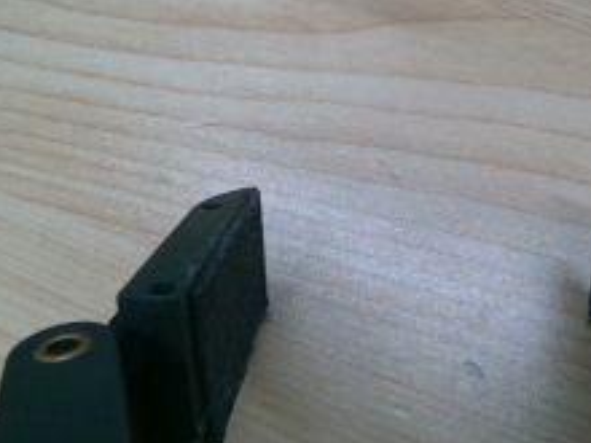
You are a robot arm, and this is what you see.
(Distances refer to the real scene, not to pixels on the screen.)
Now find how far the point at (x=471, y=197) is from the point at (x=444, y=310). approximately 2.5 cm
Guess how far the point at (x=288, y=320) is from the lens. approximately 10.9 cm
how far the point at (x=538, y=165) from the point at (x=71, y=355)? approximately 9.5 cm
